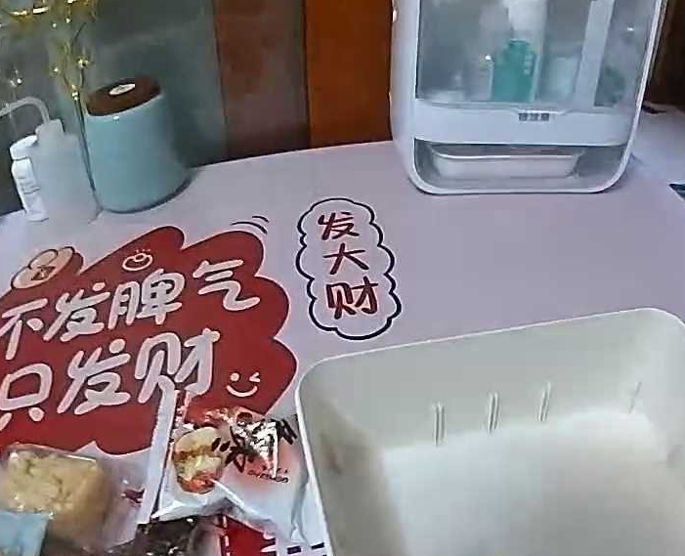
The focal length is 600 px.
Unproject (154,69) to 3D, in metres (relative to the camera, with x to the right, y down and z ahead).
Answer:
(-0.244, -0.269, 0.707)

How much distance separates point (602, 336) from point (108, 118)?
20.81 inches

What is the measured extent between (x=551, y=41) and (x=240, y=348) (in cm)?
41.3

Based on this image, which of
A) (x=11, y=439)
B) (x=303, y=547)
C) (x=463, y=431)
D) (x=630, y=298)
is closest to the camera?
(x=303, y=547)

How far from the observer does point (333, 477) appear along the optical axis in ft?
1.099

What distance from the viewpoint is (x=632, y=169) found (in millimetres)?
681

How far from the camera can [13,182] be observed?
719 mm

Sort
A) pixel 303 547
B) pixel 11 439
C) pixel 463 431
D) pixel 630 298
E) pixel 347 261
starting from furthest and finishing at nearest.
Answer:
1. pixel 347 261
2. pixel 630 298
3. pixel 11 439
4. pixel 463 431
5. pixel 303 547

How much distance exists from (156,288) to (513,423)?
344mm

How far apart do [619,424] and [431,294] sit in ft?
0.633

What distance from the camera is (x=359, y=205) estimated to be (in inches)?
24.70

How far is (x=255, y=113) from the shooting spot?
76.5 cm

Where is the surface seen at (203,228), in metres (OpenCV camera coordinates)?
(-0.146, -0.056, 0.620)

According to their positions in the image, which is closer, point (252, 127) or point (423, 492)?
point (423, 492)

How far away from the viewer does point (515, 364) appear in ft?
1.144

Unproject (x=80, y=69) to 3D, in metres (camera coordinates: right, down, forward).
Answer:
(-0.333, -0.271, 0.672)

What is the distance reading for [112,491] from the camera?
36.5cm

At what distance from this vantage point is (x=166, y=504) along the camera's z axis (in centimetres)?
31.9

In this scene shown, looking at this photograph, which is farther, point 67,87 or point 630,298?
point 67,87

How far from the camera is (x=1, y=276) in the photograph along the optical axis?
1.990 ft

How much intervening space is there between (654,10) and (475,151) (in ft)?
0.773

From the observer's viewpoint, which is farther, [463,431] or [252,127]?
[252,127]

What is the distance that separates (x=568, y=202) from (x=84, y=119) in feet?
1.773
